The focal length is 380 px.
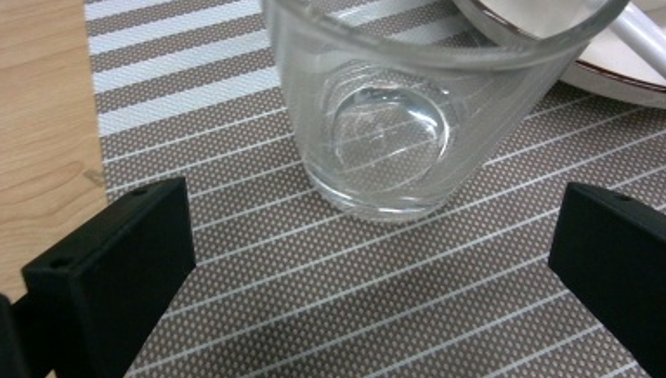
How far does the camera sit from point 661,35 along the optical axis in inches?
4.47

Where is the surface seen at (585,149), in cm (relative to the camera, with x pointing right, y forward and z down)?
(9.8, 14.4, -1.5)

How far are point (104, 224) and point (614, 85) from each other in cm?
15.2

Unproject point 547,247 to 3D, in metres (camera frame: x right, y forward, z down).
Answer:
(0.074, 0.129, 0.020)

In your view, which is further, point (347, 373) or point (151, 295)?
point (347, 373)

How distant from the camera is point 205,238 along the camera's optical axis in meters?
0.131

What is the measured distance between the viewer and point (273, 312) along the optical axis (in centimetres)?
12.1

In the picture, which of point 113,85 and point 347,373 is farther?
point 113,85

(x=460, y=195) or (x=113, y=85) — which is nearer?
(x=460, y=195)

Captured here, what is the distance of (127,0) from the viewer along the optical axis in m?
0.178

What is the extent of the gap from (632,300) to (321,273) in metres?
0.082

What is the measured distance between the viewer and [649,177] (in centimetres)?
13.9

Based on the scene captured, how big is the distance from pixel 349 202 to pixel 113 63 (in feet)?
0.399

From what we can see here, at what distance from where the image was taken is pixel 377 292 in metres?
0.124

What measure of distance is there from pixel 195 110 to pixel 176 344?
8.8 centimetres

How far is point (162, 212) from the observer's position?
0.255ft

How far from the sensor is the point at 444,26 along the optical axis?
0.171 m
